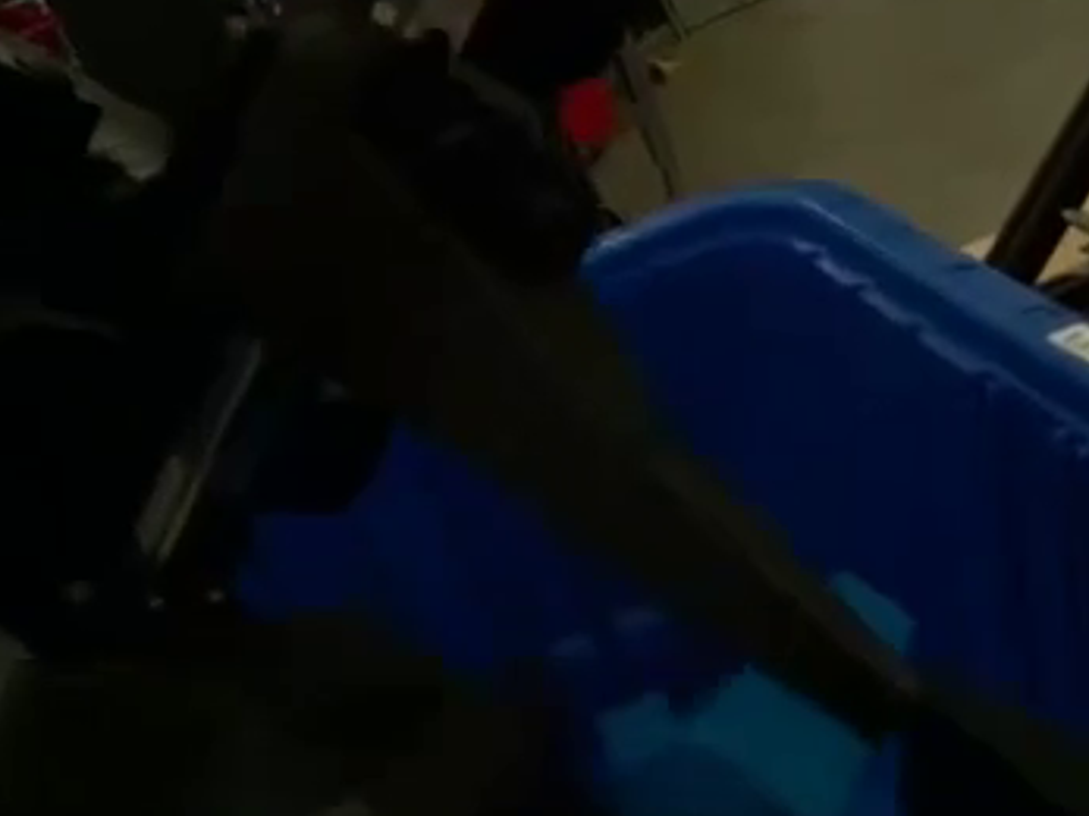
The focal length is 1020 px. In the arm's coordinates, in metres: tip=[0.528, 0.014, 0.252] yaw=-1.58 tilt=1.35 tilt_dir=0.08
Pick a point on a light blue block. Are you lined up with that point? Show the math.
Light blue block: pixel (735, 776)
Going straight down, the gripper lands at: (745, 703)
Gap right in the image ≈ -0.002 m
Gap up in the image ≈ -0.011 m
Image right, in the arm's axes = (cos(yaw), sin(yaw)) = (cos(-1.58), sin(-1.58)) = (-0.009, -1.000)
Image up, in the arm's axes = (-sin(yaw), cos(yaw)) = (1.000, -0.009)
Move = gap right × image right + gap up × image up = -0.002 × (-0.009, -1.000) + (-0.011) × (1.000, -0.009) = (-0.011, 0.002) m
Goal = tip + move = (0.528, 0.014) + (-0.011, 0.002) = (0.517, 0.016) m
Distance to move = √((-0.011)² + 0.002²) = 0.011 m
Lined up (within 0.02 m)? 0.011 < 0.02, so yes
